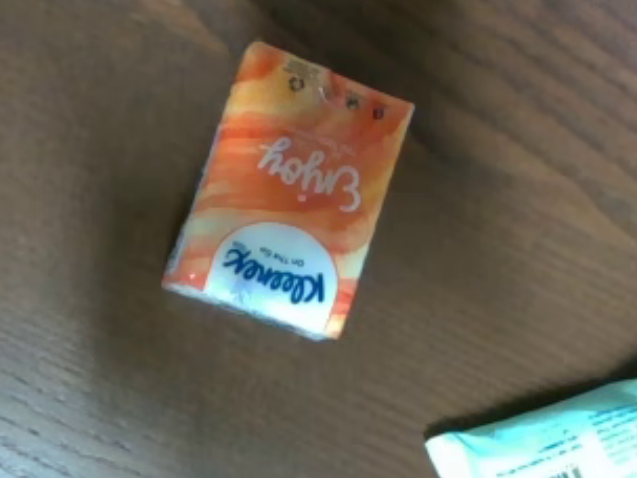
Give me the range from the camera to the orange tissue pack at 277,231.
19.1 centimeters
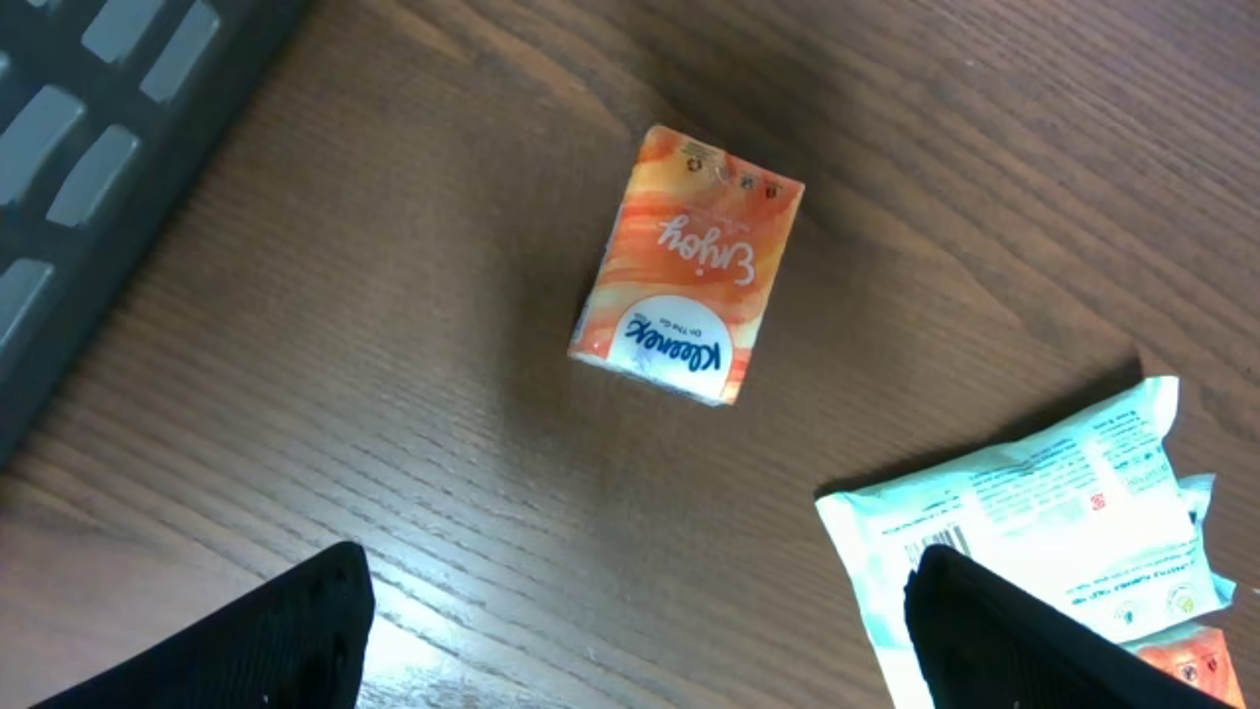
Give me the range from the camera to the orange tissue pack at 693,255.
19.3 centimeters
